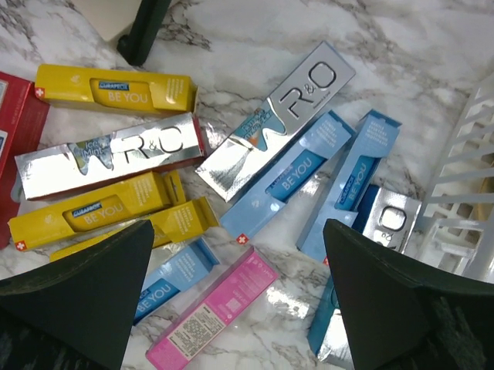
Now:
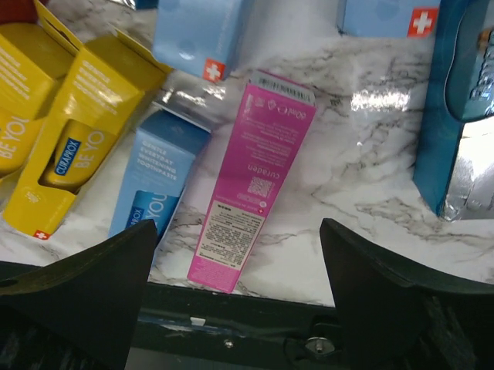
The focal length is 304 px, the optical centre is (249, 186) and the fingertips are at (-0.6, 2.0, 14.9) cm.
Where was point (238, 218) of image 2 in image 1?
[210, 320]
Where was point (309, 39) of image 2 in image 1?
[282, 244]
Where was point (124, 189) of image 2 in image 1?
[154, 274]
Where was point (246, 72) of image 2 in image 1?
[248, 245]
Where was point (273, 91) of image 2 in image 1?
[262, 259]
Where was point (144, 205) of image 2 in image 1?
[153, 290]
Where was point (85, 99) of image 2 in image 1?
[173, 221]
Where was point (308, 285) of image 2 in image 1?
out of view
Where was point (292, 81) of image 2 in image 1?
[268, 259]
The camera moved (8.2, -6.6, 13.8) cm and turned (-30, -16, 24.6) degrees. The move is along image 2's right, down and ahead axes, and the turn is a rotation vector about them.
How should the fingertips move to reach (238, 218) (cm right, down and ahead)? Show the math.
Same point in image 1: (210, 320)
Lens distortion: small
Without the rotation = (210, 320) rotated by (30, 16, -24.6) degrees = (317, 143)
Disparity in x = 317 − 238 = 79 px
Pixels from centre = 317 − 249 = 68 px
Depth = (focal length × move right − pixels from centre × move ahead) / disparity = (304 × 8.2 − 68 × 13.8) / 79 = (2492.8 − 938.4) / 79 = 1554.4 / 79 = 19.7 cm
Right of the camera = (x − centre x) × depth / focal length = (238 − 249) × 19.7 / 304 = -0.7 cm
Down from the camera = (y − centre y) × depth / focal length = (218 − 186) × 19.7 / 304 = 2.1 cm
Offset = (right, down, depth) − fingertips = (-0.7, 2.1, 19.7) − (-0.6, 2.0, 14.9) = (-0.1, 0.1, 4.8) cm
Between the fingers? no
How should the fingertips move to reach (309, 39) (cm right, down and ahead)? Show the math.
Same point in image 1: (282, 244)
Lens distortion: small
Without the rotation = (282, 244) rotated by (30, 16, -24.6) degrees = (364, 39)
Disparity in x = 364 − 309 = 55 px
Pixels from centre = 364 − 249 = 115 px
Depth = (focal length × move right − pixels from centre × move ahead) / disparity = (304 × 8.2 − 115 × 13.8) / 55 = (2492.8 − 1587) / 55 = 905.8 / 55 = 16.5 cm
Right of the camera = (x − centre x) × depth / focal length = (309 − 249) × 16.5 / 304 = 3.3 cm
Down from the camera = (y − centre y) × depth / focal length = (39 − 186) × 16.5 / 304 = -8.0 cm
Offset = (right, down, depth) − fingertips = (3.3, -8.0, 16.5) − (-0.6, 2.0, 14.9) = (3.9, -10.0, 1.6) cm
Between the fingers? no
